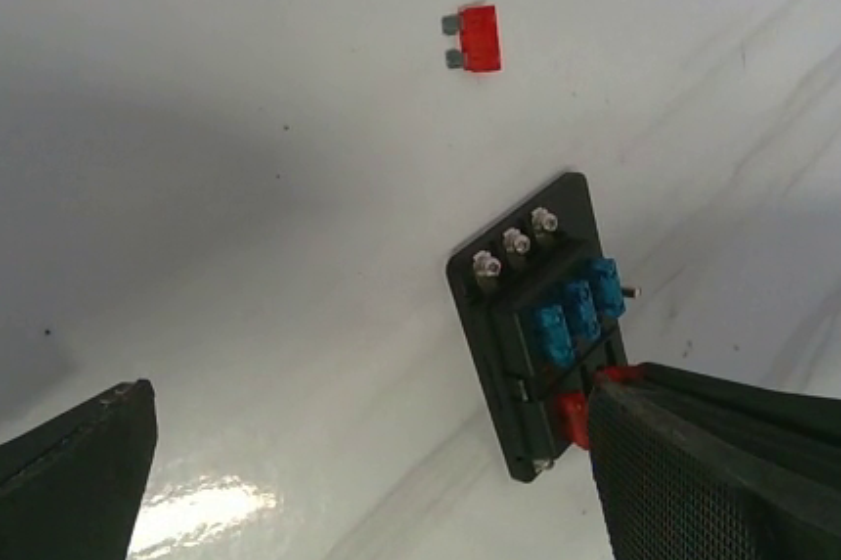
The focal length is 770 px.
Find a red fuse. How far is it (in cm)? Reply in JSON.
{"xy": [476, 30], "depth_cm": 22.1}
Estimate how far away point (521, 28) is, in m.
0.239
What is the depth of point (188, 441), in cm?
17.7
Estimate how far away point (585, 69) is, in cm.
26.3
